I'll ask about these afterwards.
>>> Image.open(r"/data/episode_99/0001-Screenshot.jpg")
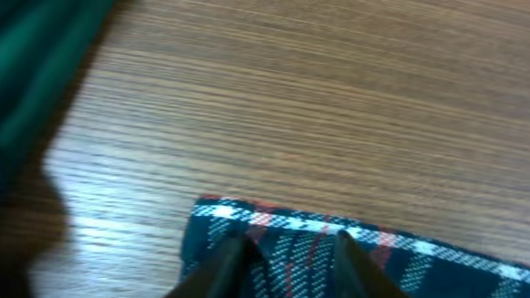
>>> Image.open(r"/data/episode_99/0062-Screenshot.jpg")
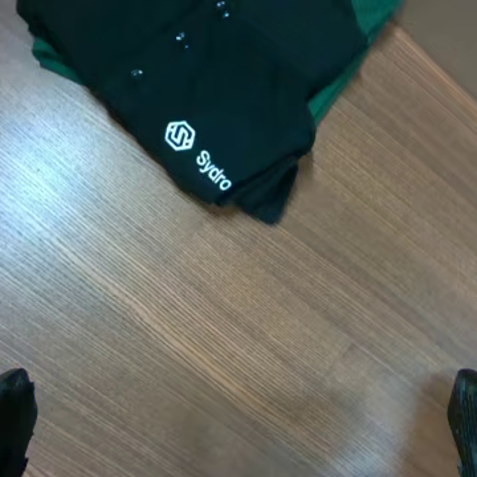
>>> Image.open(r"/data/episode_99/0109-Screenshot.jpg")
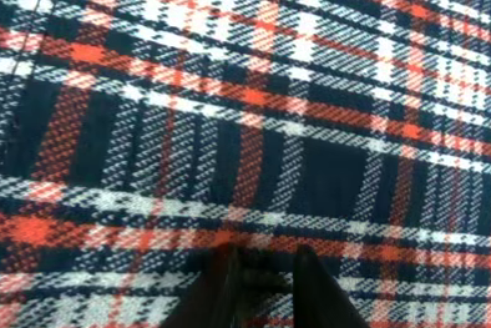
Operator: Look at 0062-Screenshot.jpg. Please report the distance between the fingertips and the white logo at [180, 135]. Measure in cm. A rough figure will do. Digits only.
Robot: 26
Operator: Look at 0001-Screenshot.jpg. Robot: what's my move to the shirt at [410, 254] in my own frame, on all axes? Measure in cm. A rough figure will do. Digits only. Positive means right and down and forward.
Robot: [4, 1, 1]
